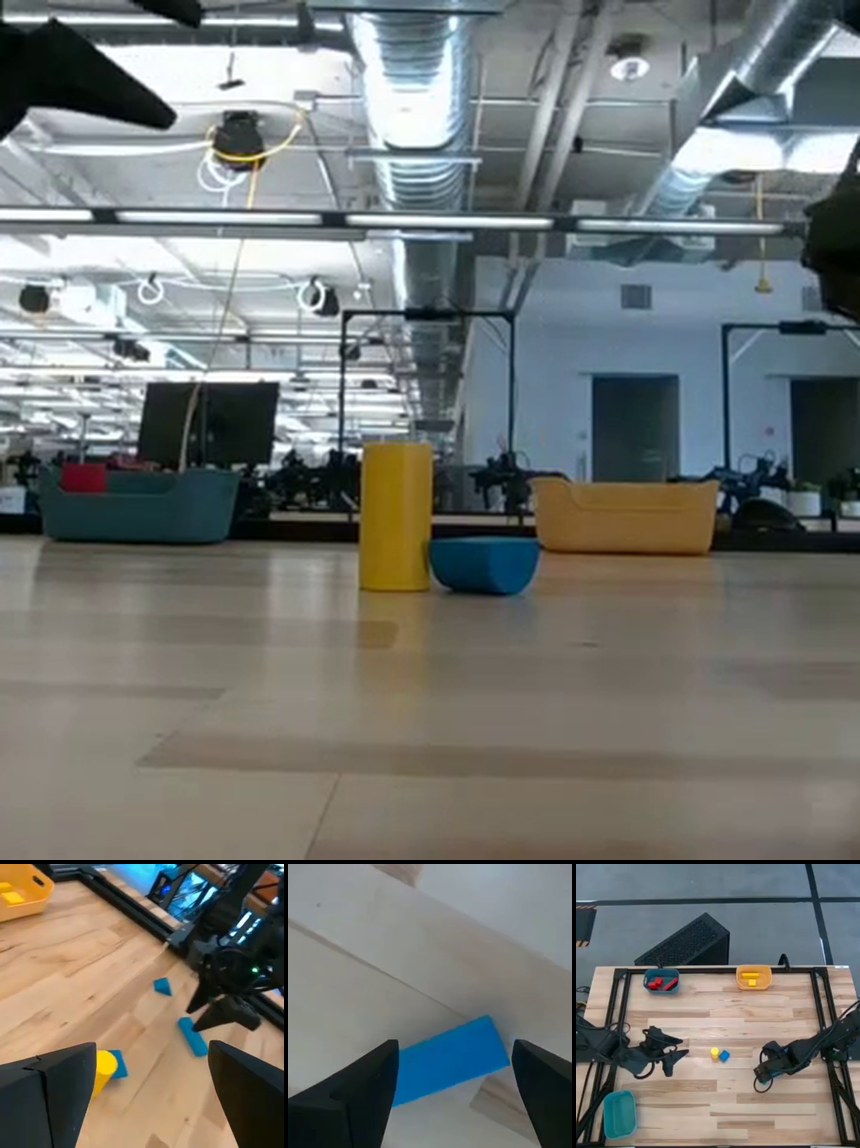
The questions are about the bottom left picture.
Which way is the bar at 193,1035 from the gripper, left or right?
right
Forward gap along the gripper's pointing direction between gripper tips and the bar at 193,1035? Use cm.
32.3
